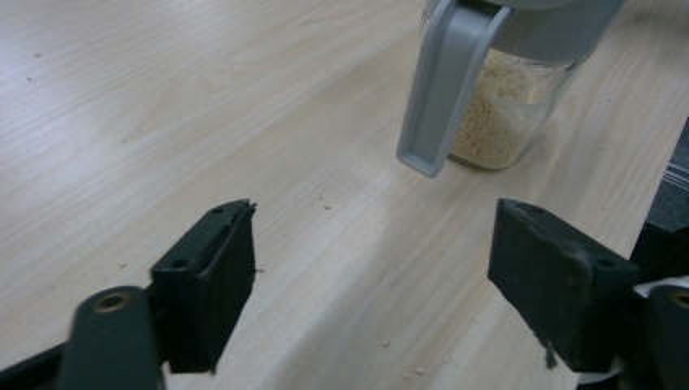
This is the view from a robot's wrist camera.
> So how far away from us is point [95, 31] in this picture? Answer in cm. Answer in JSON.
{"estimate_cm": 26.8}
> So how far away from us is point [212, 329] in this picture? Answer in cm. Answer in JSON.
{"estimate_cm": 7.1}
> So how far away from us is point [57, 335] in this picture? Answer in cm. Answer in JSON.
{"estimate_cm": 13.9}
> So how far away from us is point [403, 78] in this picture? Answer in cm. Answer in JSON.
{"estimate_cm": 24.2}
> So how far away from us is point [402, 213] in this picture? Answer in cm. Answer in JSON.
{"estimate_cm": 17.7}
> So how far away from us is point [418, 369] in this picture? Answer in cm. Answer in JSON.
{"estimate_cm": 13.5}
